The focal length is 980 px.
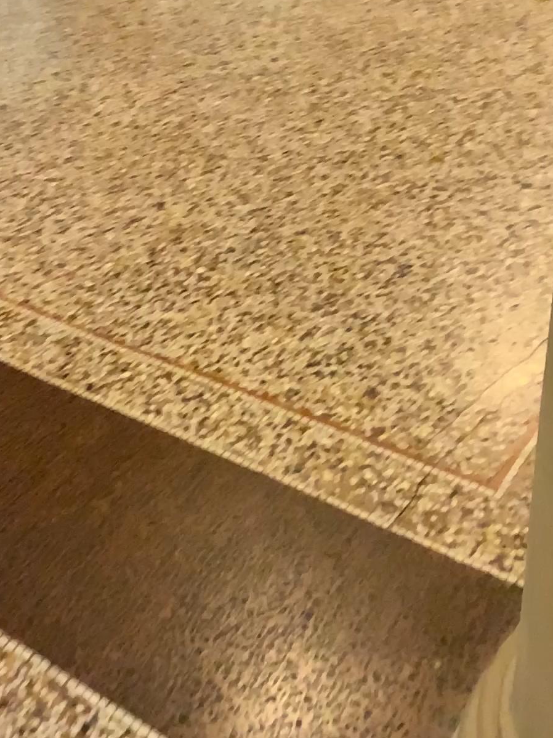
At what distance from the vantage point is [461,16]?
146 inches

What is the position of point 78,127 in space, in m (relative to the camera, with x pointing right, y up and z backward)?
(-0.66, 0.81, -3.26)

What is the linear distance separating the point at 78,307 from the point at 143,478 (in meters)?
0.66

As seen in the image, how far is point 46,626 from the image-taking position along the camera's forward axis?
169 cm

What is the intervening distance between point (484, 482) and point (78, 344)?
1018mm

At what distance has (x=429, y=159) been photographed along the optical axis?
285 centimetres

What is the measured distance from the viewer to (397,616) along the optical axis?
5.34 ft

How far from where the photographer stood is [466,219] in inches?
102

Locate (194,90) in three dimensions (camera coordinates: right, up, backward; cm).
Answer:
(-29, 97, -340)

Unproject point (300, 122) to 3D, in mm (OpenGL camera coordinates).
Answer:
(75, 783, -3109)

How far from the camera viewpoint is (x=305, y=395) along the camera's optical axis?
209 centimetres

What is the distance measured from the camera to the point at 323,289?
2.39 metres

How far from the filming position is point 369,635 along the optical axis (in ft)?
5.27

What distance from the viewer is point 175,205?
2786mm

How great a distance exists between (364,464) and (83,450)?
59 cm
